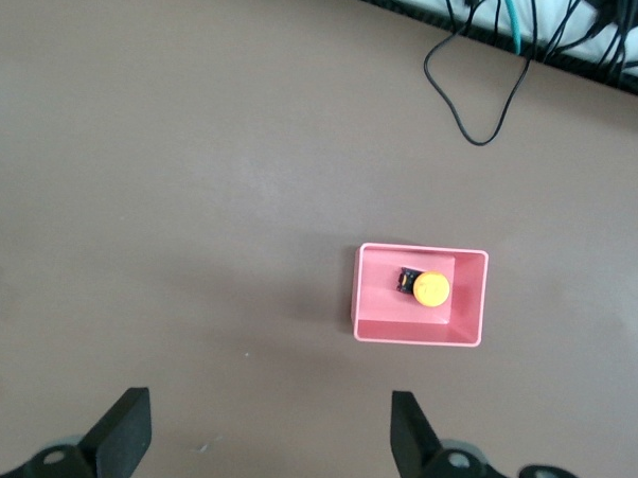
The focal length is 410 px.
If we only count the gripper's forward direction, how far is the yellow cap from the fingertips? I need it in millimetres.
=> The yellow cap: 274 mm.
Please report the left/right offset of the yellow cap from the gripper. I need it in millimetres.
=> 153 mm right to line up with the yellow cap.
